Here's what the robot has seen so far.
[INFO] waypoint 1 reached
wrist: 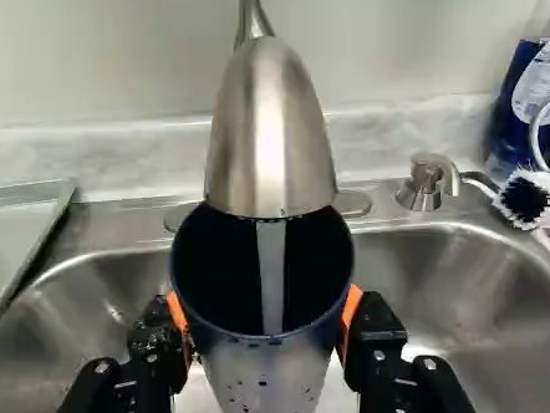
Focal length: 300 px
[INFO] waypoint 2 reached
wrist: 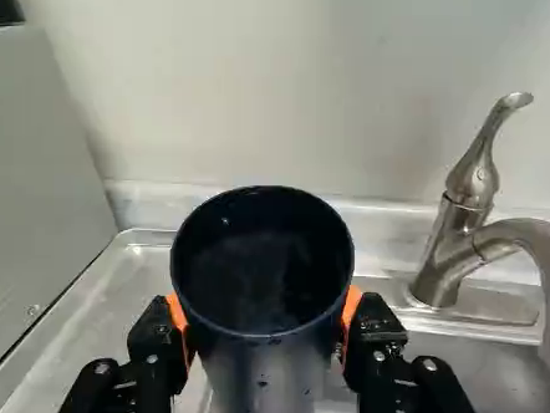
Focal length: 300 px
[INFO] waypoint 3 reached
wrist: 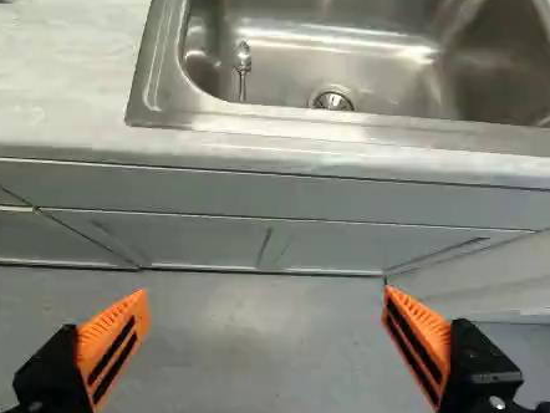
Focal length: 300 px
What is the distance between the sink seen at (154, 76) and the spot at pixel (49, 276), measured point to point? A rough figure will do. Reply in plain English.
Close to 0.98 meters.

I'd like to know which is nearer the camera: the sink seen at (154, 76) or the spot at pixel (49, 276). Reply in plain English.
The sink seen at (154, 76) is nearer the lens.

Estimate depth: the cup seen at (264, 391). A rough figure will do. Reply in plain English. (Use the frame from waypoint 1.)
0.12 meters from the camera.

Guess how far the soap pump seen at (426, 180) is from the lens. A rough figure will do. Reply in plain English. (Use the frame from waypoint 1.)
Looks like 0.37 meters.

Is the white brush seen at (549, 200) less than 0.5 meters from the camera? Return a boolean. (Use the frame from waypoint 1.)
true

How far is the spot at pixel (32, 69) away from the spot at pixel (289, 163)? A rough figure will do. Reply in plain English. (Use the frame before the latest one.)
0.33 meters

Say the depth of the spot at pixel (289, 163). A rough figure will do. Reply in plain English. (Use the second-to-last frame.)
0.45 meters.

